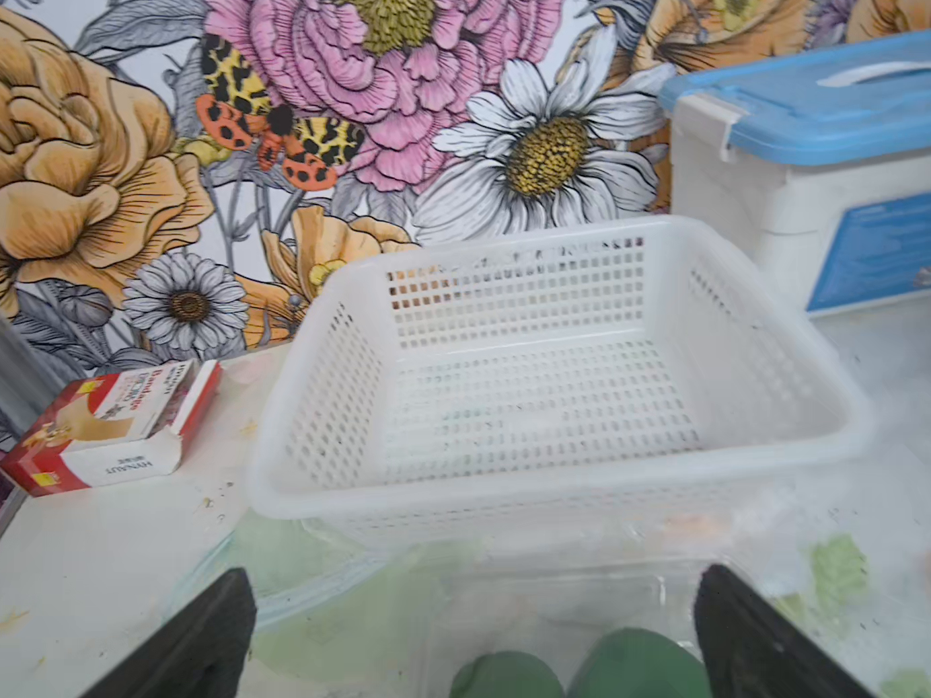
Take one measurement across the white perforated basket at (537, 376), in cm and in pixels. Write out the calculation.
True size ~ 35.2 cm
Edge pixels: (263, 414), (825, 342)
Apparent size = sqrt((825 - 263)**2 + (414 - 342)**2) = 567 px
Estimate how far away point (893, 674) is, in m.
0.233
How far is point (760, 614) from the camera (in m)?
0.078
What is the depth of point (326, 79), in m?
0.449
